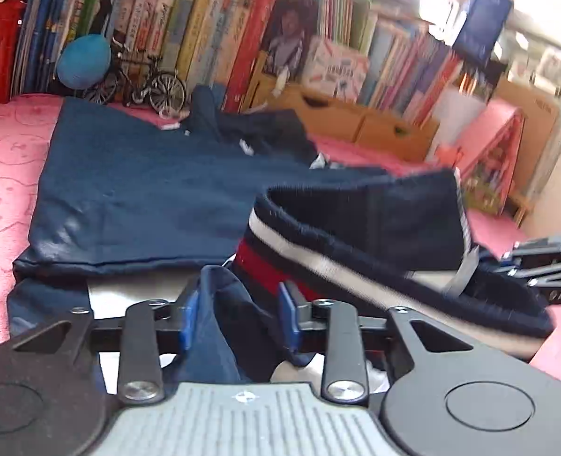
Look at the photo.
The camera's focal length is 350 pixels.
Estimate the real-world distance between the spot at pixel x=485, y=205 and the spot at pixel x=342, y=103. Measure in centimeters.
Approximately 38.6 centimeters.
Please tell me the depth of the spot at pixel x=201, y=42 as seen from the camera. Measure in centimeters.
I'd estimate 46.5 centimeters.
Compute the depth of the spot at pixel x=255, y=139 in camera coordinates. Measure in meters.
Looks like 0.445 meters.
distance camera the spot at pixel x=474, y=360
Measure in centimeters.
Looks like 6.7 centimeters.
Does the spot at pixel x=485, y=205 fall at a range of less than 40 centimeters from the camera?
No.
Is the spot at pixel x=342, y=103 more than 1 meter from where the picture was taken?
No.
